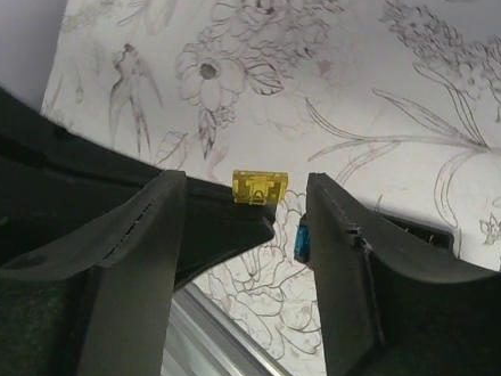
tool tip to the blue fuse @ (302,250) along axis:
4.7 cm.
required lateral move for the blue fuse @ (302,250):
Right.
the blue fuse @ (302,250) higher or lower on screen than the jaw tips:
Lower.
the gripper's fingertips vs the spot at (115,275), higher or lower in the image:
Higher.
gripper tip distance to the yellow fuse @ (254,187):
1.2 cm.
